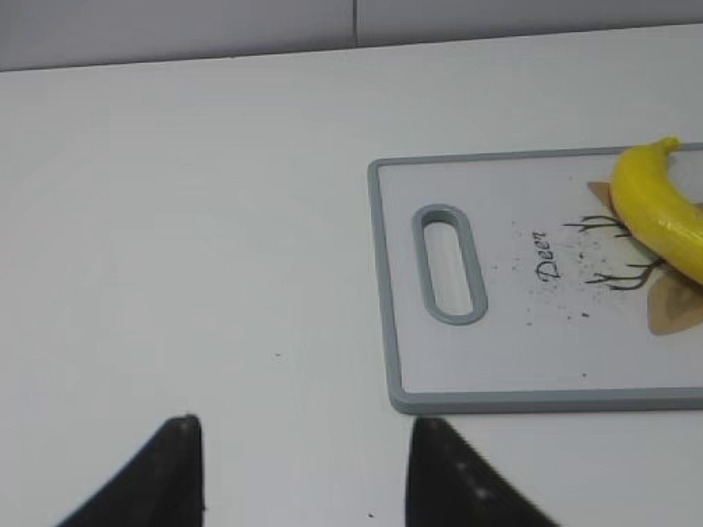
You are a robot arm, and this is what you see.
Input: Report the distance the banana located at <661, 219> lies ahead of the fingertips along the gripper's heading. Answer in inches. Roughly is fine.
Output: 13 inches.
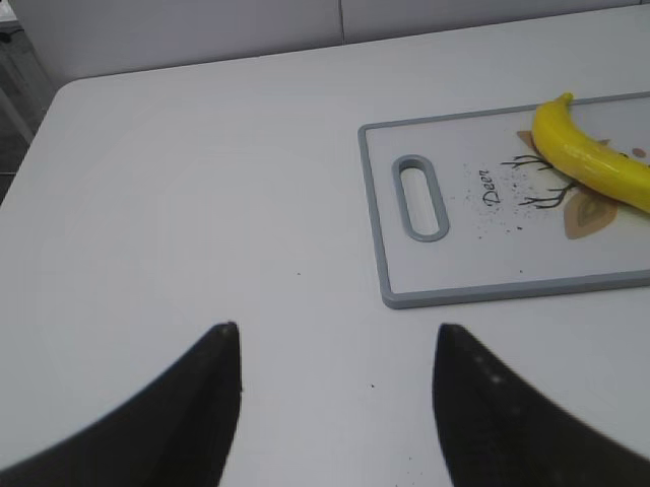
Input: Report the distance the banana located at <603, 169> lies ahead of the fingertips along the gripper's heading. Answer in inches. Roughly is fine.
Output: 12 inches.
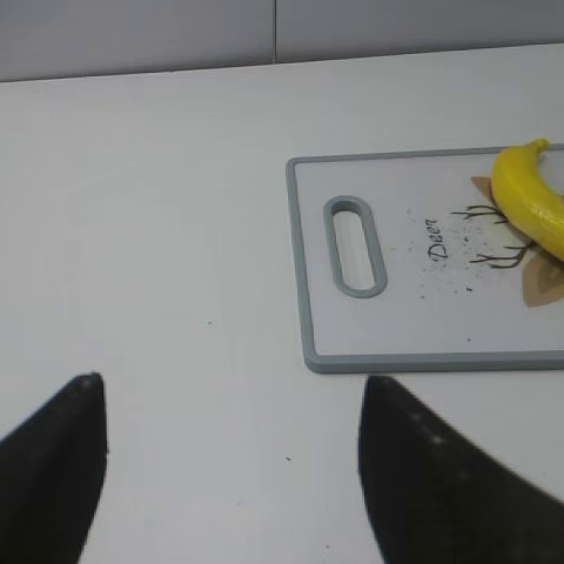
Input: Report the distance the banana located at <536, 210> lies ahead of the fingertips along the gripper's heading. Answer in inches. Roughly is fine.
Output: 13 inches.
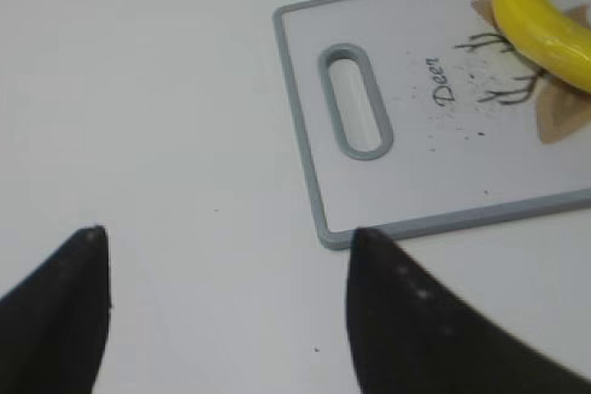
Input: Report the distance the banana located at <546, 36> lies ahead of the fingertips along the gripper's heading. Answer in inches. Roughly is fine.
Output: 12 inches.
